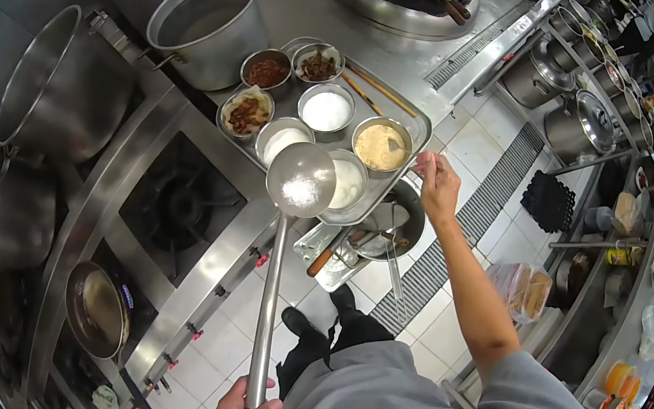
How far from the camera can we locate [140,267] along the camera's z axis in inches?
25.40

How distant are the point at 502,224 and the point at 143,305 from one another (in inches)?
66.98

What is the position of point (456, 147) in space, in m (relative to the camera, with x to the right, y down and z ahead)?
(0.730, -0.339, 1.475)

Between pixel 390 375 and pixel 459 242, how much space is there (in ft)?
0.82

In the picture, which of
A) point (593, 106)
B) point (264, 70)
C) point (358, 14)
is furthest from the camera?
point (593, 106)

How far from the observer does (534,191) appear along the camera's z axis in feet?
4.50

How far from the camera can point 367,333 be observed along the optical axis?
0.67 meters

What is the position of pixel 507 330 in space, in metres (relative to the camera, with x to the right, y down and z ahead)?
(0.262, 0.177, 0.321)

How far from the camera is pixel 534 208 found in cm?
135.9

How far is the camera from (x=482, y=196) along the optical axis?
1416mm

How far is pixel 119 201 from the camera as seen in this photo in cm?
65.8

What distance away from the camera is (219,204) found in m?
0.66

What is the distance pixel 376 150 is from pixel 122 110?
2.208ft

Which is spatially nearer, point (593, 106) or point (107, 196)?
point (107, 196)

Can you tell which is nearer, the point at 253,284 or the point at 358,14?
the point at 358,14

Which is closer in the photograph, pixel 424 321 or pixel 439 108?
pixel 439 108

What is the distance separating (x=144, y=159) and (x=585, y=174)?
2.55 meters

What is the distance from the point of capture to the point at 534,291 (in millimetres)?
1039

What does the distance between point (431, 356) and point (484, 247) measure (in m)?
0.67

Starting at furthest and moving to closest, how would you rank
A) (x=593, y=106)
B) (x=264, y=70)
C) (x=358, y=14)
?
(x=593, y=106), (x=358, y=14), (x=264, y=70)

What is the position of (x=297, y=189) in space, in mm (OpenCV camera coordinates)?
(-52, -28, 508)

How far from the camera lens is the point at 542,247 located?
1361mm

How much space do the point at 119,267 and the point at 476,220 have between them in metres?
1.62
